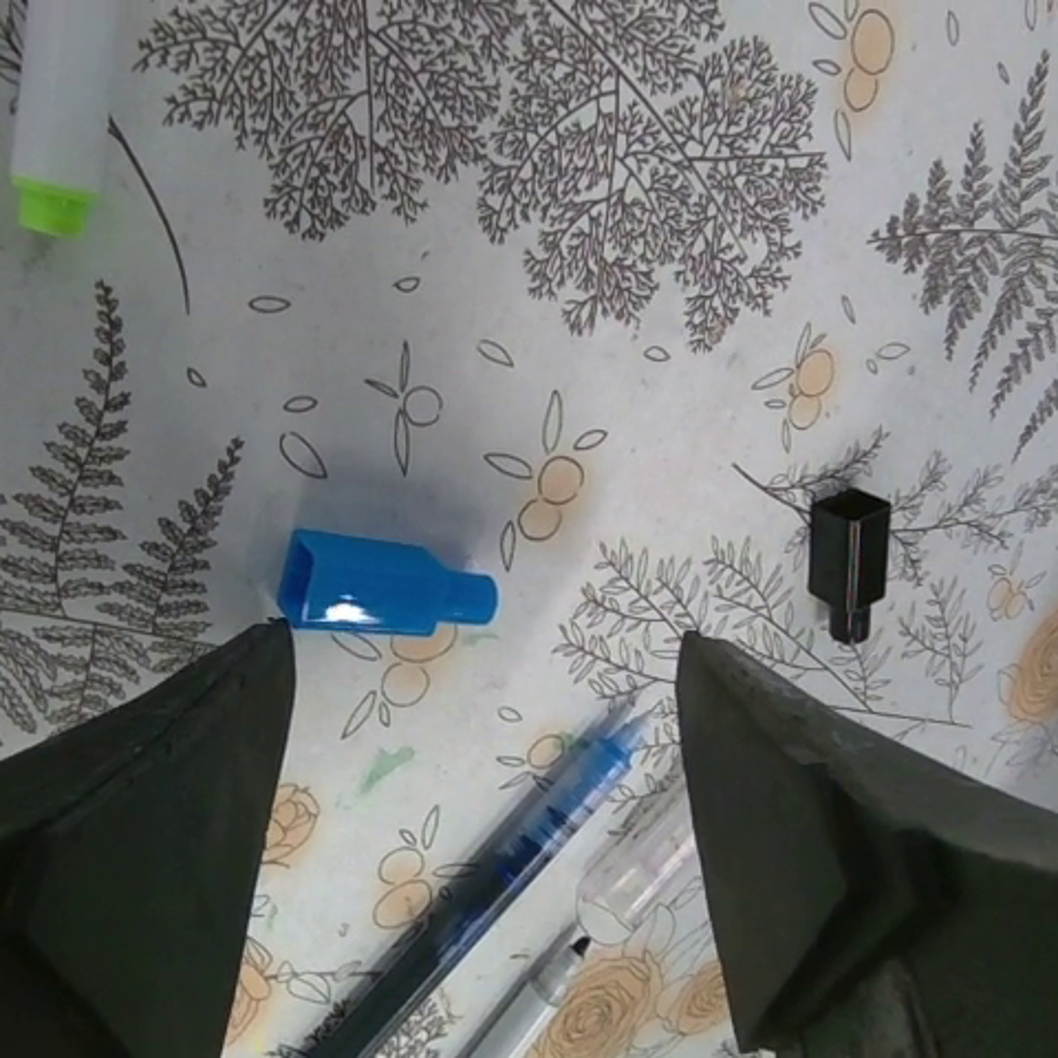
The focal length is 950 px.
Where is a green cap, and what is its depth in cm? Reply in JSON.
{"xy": [58, 203], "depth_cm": 11.2}
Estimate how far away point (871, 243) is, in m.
0.19
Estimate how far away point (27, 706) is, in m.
0.14
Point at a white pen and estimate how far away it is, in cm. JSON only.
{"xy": [532, 1003], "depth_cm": 21.4}
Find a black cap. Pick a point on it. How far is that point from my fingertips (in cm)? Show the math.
Where the fingertips would meet: at (479, 659), depth ≈ 14.9 cm
Black cap: at (849, 534), depth ≈ 19.8 cm
Ahead = object depth − fingertip depth = 19.8 − 14.9 = 4.9 cm
Right of the fingertips ≈ 7.7 cm
Down from the fingertips ≈ -2.0 cm
Straight-line distance = √(ahead² + right² + down²) = √(4.9² + 7.7² + (-2.0)²) = 9.3 cm
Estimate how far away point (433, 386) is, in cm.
15.2
